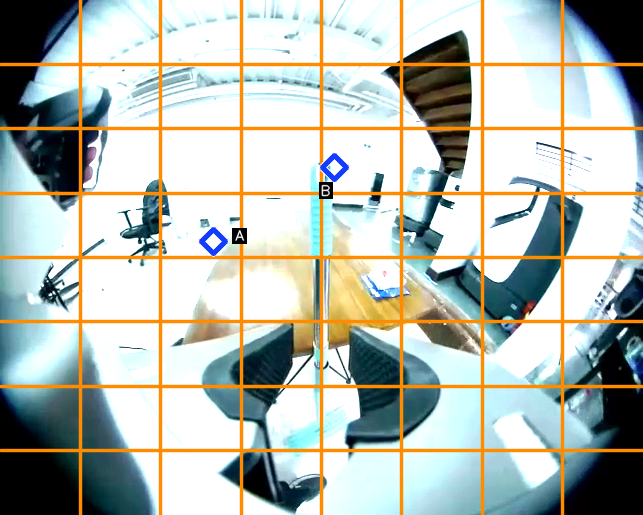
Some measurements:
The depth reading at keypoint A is 7.0 feet.
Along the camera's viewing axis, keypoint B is 10.0 feet out.
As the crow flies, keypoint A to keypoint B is 9.0 feet.
